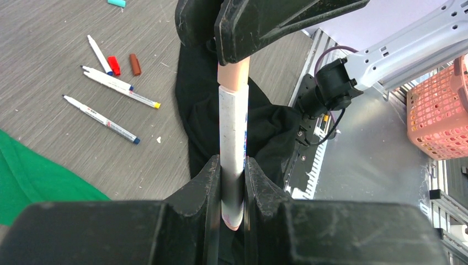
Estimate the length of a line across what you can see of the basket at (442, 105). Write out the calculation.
Physical size: about 26.3 cm
Edges: (437, 73), (437, 159)
Size in pixels = 159 - 73 = 86 px
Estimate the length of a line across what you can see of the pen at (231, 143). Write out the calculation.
Physical size: about 1.2 cm
Edges: (219, 143), (245, 143)
Size in pixels = 245 - 219 = 26 px
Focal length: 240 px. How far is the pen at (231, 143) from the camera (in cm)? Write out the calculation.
Depth = focal length * physical size / size in pixels = 240 * 1.2 / 26 = 11.1 cm
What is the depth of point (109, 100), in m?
0.39
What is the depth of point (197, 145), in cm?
40.8
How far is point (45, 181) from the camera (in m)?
0.30
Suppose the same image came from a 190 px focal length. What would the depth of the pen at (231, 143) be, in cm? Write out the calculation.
Depth = focal length * physical size / size in pixels = 190 * 1.2 / 26 = 8.8 cm
